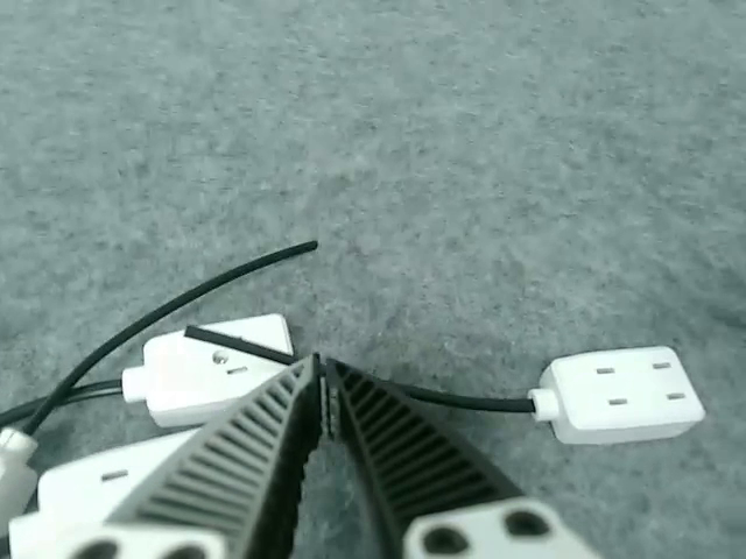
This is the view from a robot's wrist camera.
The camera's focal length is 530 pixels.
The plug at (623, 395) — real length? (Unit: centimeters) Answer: Approx. 5.5 centimeters.
